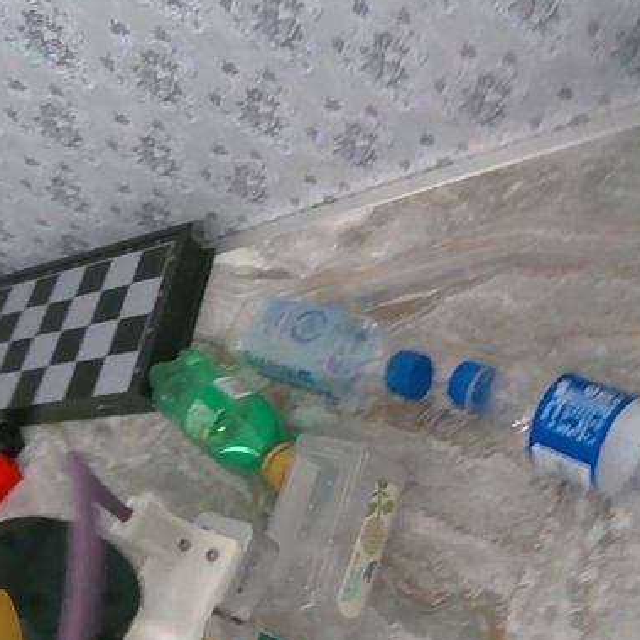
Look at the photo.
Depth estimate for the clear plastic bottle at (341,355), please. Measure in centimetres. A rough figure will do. 44 cm.
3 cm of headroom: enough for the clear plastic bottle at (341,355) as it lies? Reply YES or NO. NO.
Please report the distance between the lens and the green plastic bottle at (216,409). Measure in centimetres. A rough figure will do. 47 cm.
